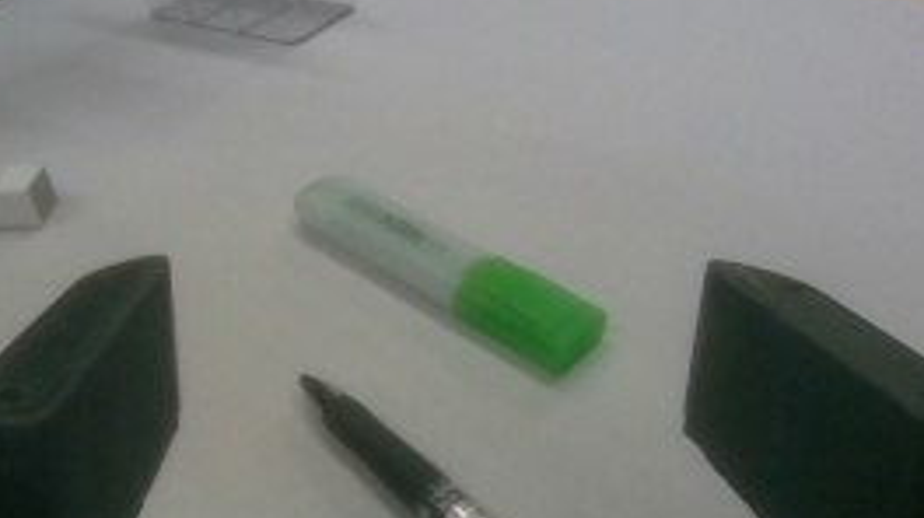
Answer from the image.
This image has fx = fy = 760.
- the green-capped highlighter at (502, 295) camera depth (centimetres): 22.5
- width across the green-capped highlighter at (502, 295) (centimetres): 2.2
